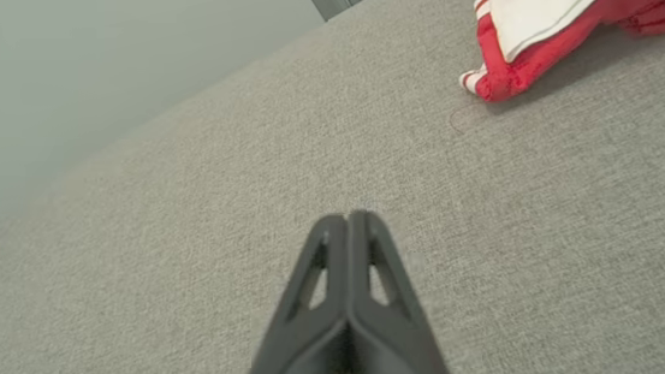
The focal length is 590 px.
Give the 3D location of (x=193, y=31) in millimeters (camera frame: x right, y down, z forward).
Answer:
(-149, -167, 633)

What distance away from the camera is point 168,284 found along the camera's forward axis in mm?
283

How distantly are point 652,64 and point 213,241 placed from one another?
7.98 inches

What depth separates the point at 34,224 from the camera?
0.43 metres

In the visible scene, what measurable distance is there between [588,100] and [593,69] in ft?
0.06

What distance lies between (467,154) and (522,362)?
0.09m

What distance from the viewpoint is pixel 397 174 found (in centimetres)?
25.2

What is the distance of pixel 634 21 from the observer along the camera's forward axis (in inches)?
9.08

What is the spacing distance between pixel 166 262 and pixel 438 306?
15.3 cm

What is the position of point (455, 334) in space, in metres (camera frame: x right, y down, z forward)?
(0.040, 0.047, 0.191)

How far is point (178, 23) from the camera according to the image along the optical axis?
624 mm

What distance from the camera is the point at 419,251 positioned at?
21.9 centimetres

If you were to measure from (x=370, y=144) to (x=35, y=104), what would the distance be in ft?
1.77

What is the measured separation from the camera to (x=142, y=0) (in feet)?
1.99

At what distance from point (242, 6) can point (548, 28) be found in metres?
0.45

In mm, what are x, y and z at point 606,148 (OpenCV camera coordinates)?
(96, -14, 208)

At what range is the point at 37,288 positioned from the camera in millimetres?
352

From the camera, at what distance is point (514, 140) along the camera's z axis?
231 millimetres
